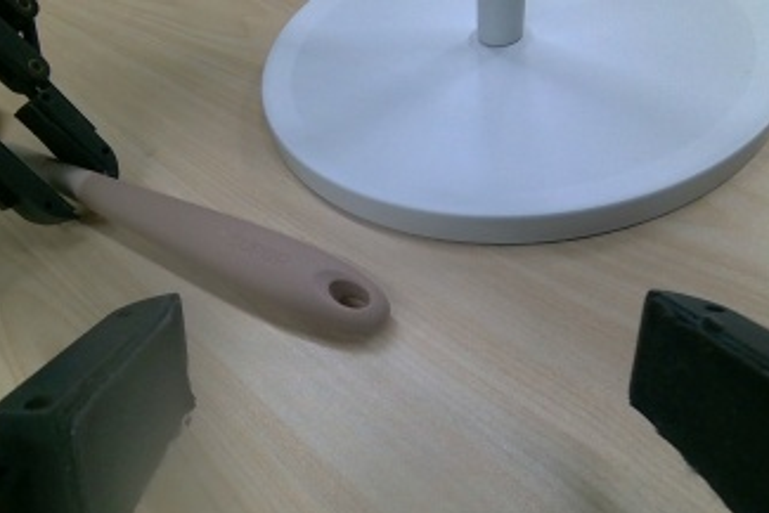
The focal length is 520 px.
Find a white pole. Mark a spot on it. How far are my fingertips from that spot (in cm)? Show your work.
Where the fingertips would meet: pixel (404, 313), depth ≈ 11.2 cm
White pole: pixel (498, 27), depth ≈ 20.3 cm
Ahead = object depth - fingertip depth = 20.3 - 11.2 = 9.1 cm
Right of the fingertips ≈ 4.4 cm
Down from the fingertips ≈ -10.8 cm
Distance = √(ahead² + right² + down²) = √(9.1² + 4.4² + (-10.8)²) = 14.8 cm
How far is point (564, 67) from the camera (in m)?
0.193
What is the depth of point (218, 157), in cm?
21.7
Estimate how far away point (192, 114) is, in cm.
23.9
